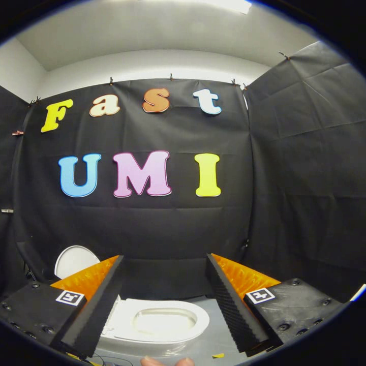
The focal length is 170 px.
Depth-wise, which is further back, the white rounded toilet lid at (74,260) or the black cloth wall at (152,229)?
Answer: The black cloth wall.
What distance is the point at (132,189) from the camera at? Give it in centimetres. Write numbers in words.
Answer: Ninety-eight centimetres.
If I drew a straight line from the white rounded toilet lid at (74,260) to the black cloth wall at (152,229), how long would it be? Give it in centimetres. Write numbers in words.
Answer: Fifty-five centimetres.
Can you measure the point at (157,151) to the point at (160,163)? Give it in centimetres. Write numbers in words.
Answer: Nine centimetres.
